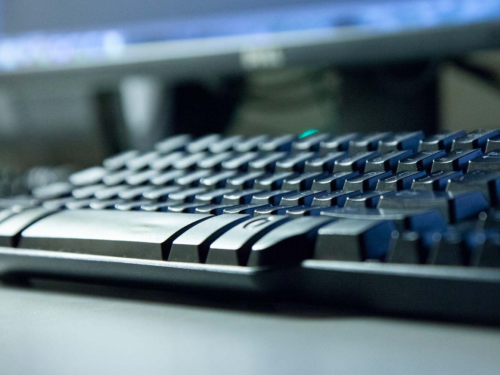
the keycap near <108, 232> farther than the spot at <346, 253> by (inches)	3
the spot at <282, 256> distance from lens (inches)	18
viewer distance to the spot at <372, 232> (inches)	17
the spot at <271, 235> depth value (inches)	18
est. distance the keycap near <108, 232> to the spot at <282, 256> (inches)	5
